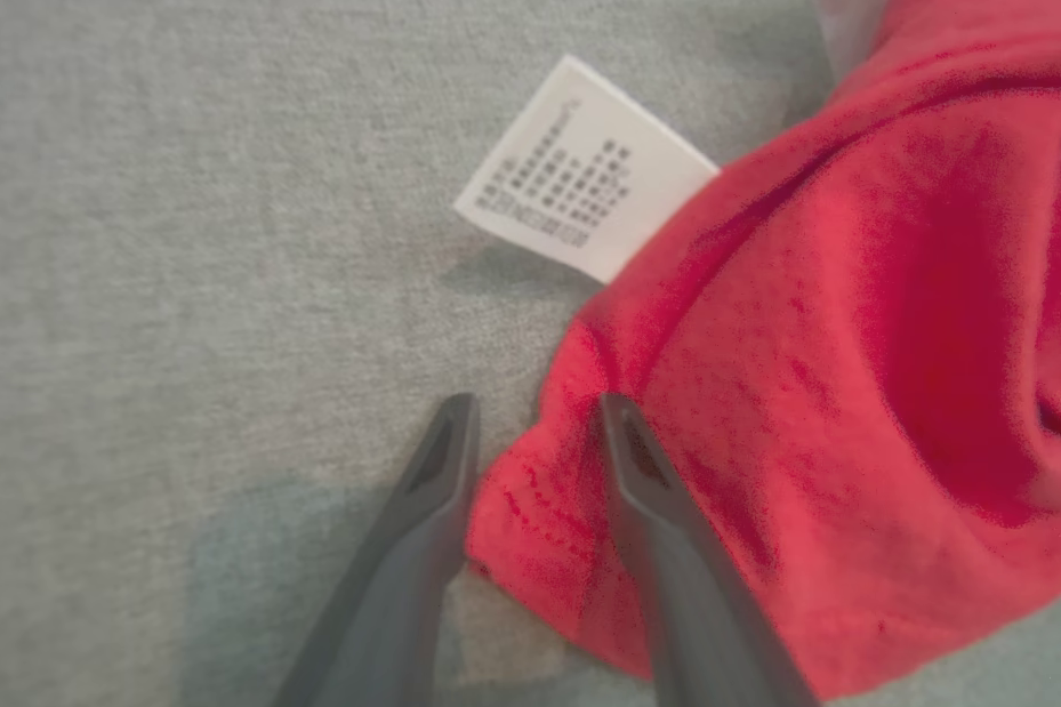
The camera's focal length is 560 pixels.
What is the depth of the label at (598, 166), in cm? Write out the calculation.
True size: about 2.6 cm
Opposite edges: (535, 251), (644, 107)
Size in the image = sqrt((644 - 535)^2 + (251 - 107)^2) = 181 px
Depth = focal length * true size / size in the image = 560 * 2.6 / 181 = 8.0 cm
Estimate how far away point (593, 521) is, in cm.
9.7
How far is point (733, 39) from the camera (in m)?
0.149
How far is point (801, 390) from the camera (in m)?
0.086
